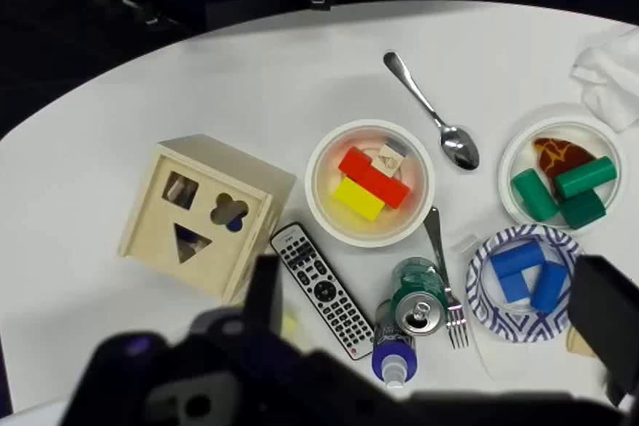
Q1. Does the white bowl @ column 364, row 134 measure less than 8 inches from side to side? Write 1 for yes and 0 for no.
A1. 1

